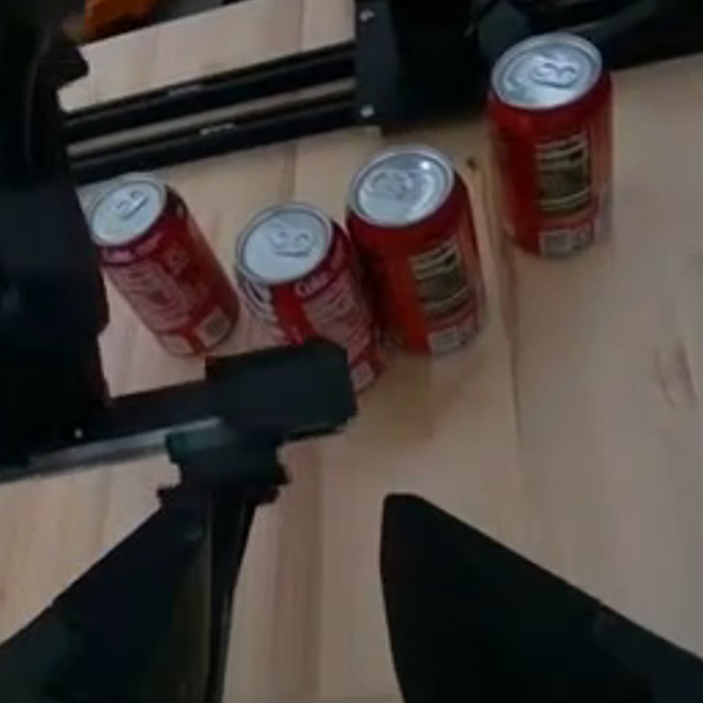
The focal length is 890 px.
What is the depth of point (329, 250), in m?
0.447
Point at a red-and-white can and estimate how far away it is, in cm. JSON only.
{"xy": [548, 77], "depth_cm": 45.5}
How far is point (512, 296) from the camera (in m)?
0.538
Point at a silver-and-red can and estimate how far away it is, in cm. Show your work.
Position in the image: (299, 266)
Endpoints: (262, 316), (363, 283)
Span in pixels = √((363 - 262)² + (316 - 283)²) = 106 px
Actual span ≈ 5.7 cm
Depth = focal length × actual span / span in pixels = 890 × 5.7 / 106 = 47.9 cm
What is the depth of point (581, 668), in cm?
6.4
